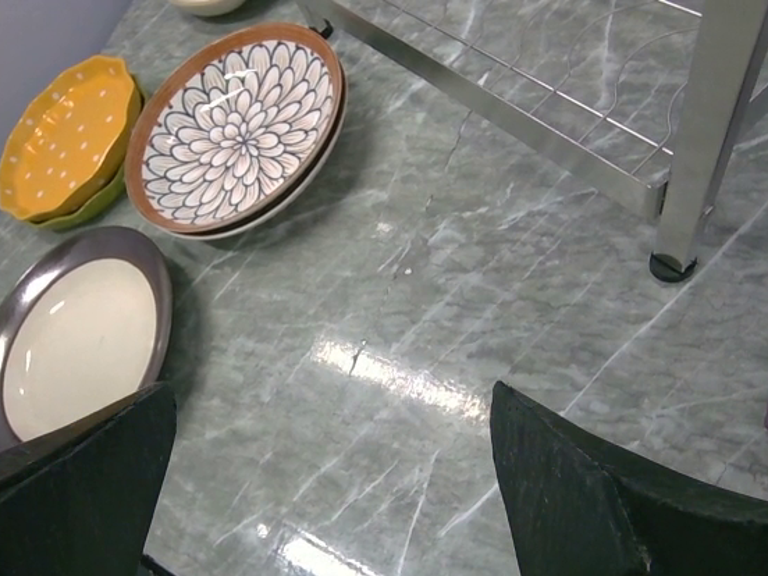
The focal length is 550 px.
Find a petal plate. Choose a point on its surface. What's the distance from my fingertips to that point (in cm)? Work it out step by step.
Where the fingertips would meet: pixel (329, 399), depth ≈ 14.9 cm
Petal plate: pixel (238, 128), depth ≈ 48.0 cm
Forward = object depth - fingertip depth = 48.0 - 14.9 = 33.1 cm
Right of the fingertips ≈ -9.2 cm
Down from the fingertips ≈ -19.7 cm
Distance = √(forward² + right² + down²) = √(33.1² + (-9.2)² + (-19.7)²) = 39.6 cm
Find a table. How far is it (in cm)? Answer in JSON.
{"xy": [338, 516], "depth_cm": 34.0}
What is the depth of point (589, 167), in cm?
28.8
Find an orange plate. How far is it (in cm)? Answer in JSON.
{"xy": [67, 132], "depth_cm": 58.5}
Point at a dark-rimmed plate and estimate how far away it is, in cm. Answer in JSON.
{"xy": [75, 341], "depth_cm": 47.7}
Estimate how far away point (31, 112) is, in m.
0.608
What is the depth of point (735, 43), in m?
0.177
